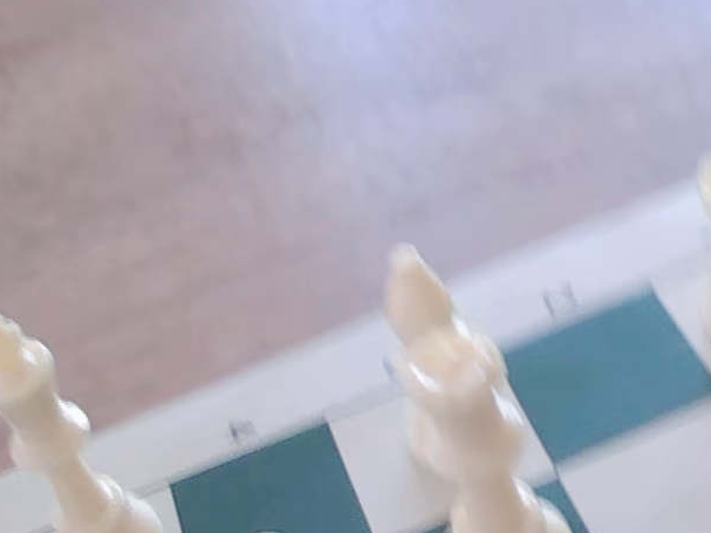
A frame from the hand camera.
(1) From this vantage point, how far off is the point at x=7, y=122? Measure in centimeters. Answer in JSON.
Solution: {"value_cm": 41.9}
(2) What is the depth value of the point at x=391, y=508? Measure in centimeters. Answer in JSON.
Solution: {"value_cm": 26.6}
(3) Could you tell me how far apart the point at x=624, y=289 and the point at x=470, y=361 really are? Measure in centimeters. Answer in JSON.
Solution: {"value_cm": 7.8}
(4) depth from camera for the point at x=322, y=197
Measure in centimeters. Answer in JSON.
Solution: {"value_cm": 34.6}
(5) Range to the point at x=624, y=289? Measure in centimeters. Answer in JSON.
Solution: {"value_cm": 29.4}
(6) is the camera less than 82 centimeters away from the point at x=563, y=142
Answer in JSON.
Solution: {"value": true}
